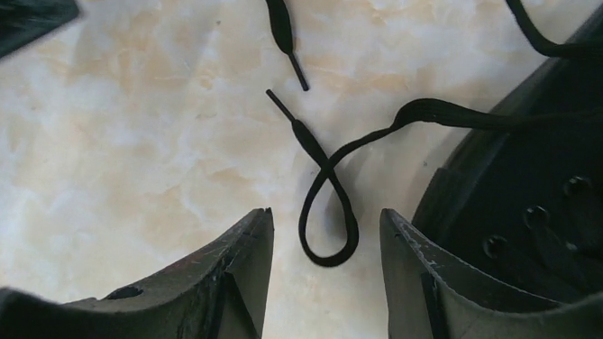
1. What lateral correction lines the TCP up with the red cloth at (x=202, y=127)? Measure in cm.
not found
